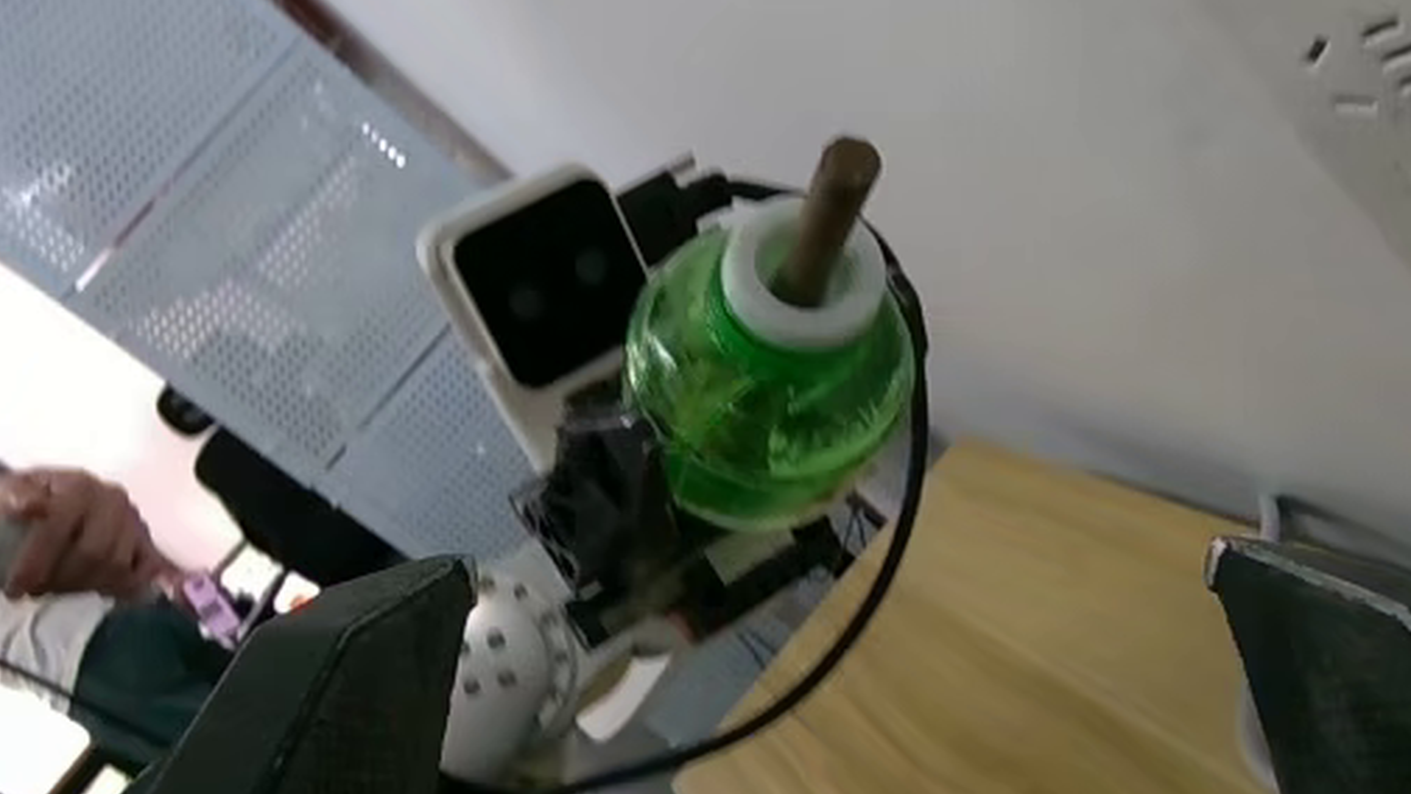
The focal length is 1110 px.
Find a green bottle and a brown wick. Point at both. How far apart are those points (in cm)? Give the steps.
Green bottle: at (775, 398), depth ≈ 14.3 cm
Brown wick: at (850, 163), depth ≈ 11.1 cm
Difference in the image plane ≈ 2.3 cm
Depth difference = 14.3 - 11.1 = 3.2 cm
Straight-line distance = √(difference in the image plane² + depth difference²) = √(2.3² + 3.2²) = 3.9 cm
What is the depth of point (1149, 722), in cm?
46.3
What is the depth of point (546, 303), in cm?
25.7
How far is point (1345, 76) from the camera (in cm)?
20.7
